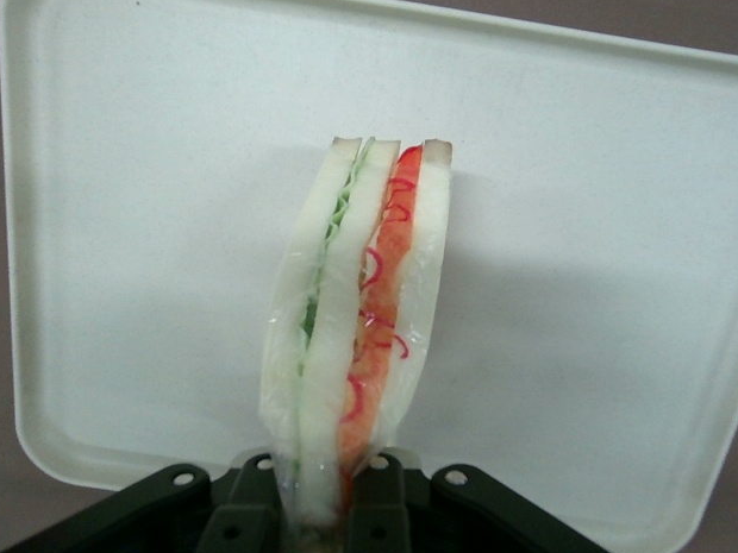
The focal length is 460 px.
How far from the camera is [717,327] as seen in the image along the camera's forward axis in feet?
0.773

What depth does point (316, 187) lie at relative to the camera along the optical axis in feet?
0.556

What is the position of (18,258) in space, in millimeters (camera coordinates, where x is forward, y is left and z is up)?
(235, 179, 9)

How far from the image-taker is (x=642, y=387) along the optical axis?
244mm

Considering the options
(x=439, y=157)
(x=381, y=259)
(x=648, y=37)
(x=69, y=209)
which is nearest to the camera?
(x=381, y=259)

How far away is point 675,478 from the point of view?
25.7 centimetres

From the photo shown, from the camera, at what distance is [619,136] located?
0.707 feet

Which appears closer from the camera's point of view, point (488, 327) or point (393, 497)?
point (393, 497)

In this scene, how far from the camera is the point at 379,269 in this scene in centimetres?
14.0

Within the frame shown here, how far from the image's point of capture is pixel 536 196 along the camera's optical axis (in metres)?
0.223

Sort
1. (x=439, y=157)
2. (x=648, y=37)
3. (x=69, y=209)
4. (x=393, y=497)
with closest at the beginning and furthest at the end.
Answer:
(x=393, y=497)
(x=439, y=157)
(x=648, y=37)
(x=69, y=209)

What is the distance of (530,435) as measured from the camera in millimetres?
253

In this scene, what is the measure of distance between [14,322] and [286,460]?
0.202m

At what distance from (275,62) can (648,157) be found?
18.1cm

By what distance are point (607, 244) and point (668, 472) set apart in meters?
0.139

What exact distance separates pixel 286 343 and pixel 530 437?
18.0 centimetres

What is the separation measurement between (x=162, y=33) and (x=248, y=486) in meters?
0.203

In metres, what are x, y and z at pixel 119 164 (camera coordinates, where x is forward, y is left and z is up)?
(0.227, 0.123, 0.055)

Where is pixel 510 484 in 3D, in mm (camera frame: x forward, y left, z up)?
(261, -80, -119)

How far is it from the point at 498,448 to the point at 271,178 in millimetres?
189

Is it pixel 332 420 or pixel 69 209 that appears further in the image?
pixel 69 209

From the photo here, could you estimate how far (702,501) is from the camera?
0.253 m

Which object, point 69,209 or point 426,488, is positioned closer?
point 426,488
